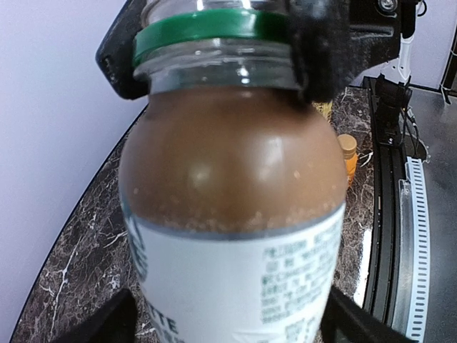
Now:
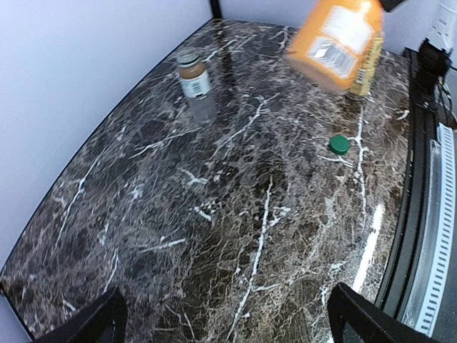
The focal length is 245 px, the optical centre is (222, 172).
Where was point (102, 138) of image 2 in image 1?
[77, 227]
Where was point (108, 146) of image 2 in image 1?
[83, 235]
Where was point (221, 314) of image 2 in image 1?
out of view
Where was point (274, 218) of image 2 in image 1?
hidden
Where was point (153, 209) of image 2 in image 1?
hidden
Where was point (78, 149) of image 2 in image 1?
[56, 238]
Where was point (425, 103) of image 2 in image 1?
[390, 139]
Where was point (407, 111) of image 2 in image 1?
[371, 154]
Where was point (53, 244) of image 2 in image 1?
[48, 331]
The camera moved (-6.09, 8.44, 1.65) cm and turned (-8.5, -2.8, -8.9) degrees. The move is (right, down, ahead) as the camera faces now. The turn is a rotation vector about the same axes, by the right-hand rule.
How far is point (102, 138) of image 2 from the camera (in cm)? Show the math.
Same point in image 1: (77, 227)
Lens distortion: too large to triangulate
Depth ≈ 55.8 cm
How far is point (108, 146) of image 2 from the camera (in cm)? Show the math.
Same point in image 1: (83, 235)
Lens distortion: too large to triangulate
Depth ≈ 54.1 cm
